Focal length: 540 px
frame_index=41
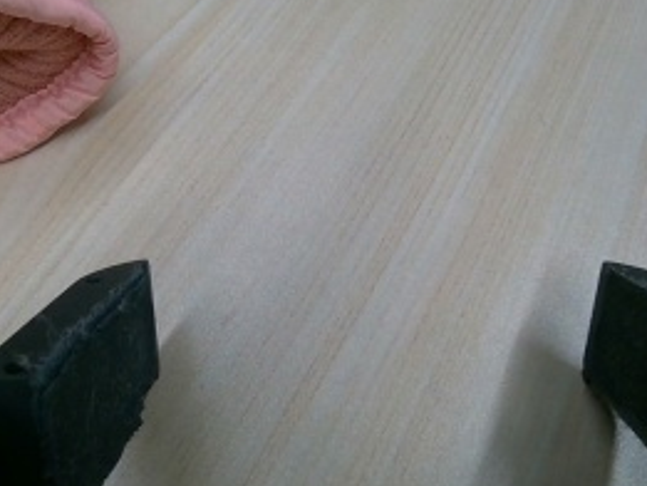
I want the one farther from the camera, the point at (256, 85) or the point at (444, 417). point at (256, 85)
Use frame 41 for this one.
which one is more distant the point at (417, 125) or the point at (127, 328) point at (417, 125)
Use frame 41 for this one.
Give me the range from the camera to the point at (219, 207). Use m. 0.119
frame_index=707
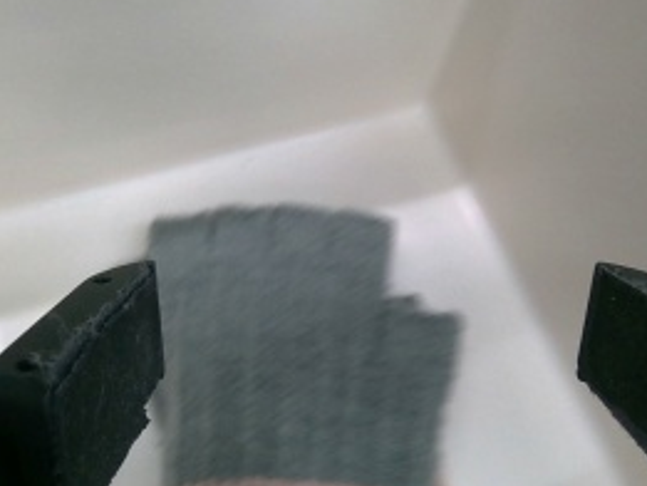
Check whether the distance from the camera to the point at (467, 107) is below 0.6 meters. Yes.
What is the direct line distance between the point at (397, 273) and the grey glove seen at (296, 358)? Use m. 0.056
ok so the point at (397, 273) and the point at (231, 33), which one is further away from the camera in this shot point at (397, 273)
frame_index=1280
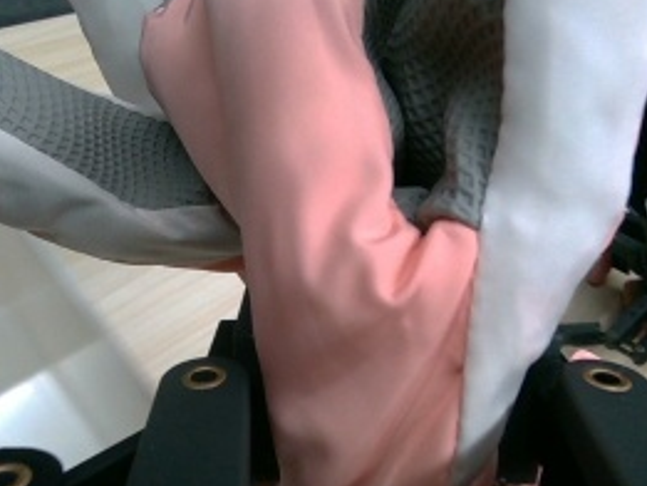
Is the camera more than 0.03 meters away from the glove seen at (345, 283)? Yes.
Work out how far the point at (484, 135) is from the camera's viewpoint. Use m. 0.070
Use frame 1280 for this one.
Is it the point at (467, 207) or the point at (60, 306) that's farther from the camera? point at (60, 306)
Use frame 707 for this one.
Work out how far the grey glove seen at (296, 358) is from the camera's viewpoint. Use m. 0.210
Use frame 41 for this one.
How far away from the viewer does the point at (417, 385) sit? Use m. 0.100
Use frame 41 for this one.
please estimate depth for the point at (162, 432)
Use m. 0.095
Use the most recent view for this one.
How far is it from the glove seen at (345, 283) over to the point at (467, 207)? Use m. 0.019
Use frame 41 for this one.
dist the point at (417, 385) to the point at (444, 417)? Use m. 0.007
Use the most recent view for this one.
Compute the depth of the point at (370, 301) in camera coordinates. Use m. 0.067
